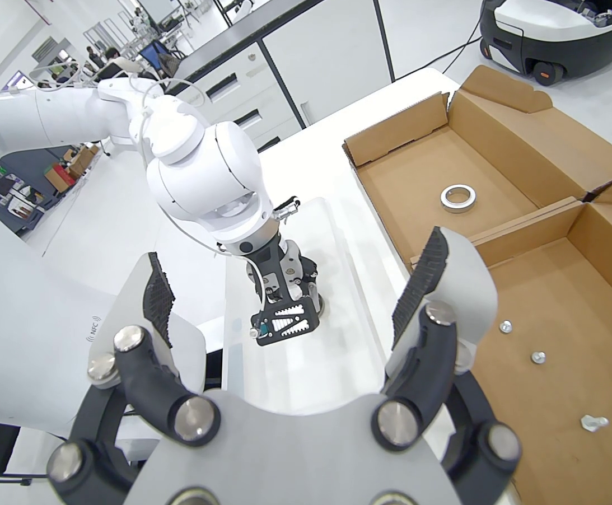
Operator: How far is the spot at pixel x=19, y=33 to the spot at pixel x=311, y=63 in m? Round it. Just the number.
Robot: 6.6
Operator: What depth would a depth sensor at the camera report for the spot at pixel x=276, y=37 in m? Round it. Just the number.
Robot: 0.8
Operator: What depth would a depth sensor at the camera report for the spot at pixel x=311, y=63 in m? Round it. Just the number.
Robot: 0.9
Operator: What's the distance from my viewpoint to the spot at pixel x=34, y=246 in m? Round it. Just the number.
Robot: 3.3
